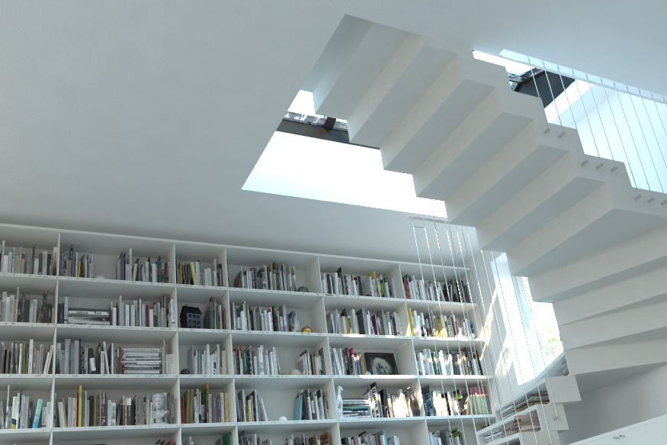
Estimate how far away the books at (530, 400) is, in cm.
498.7
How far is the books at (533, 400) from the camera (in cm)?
498.8
